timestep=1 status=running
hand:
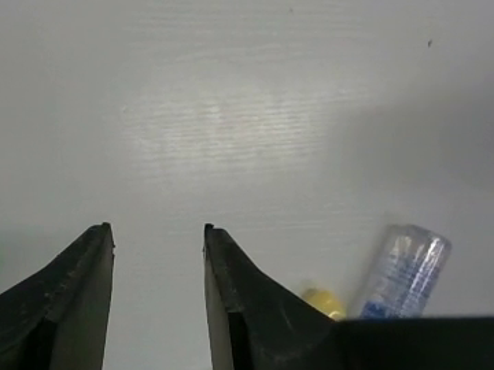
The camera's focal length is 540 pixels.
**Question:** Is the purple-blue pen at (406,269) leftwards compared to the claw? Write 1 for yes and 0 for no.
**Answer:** 0

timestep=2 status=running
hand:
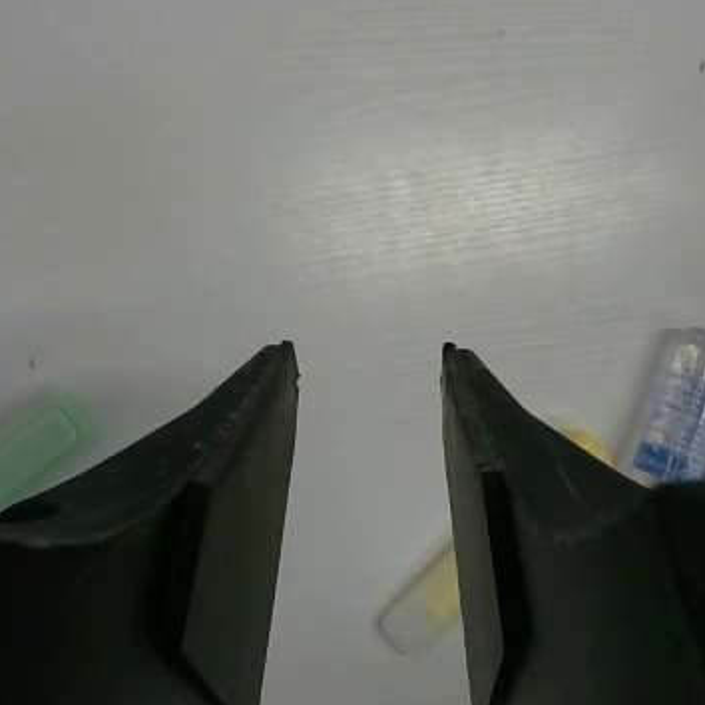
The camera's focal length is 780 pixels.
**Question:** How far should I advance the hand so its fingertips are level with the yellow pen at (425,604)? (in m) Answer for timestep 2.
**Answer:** Approximately 0.020 m.

